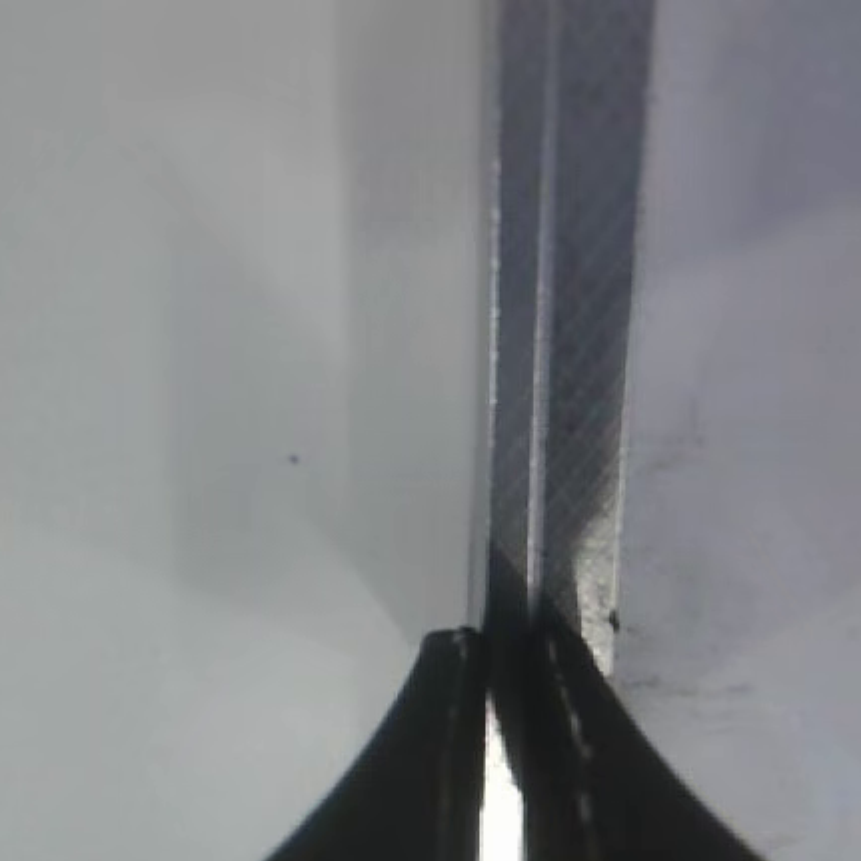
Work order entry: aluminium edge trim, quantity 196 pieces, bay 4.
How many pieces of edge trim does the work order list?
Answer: 196 pieces
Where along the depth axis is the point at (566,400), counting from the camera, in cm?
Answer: 11.4
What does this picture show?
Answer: It shows a blurry close-up of the dark, tapered fingers of a gripper around a long grey metallic strip that runs between pale, smooth surfaces.
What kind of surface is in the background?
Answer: The background is a smooth, pale grey-white surface with a few dark marks.
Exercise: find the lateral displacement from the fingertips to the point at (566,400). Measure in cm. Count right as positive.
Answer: 0.7
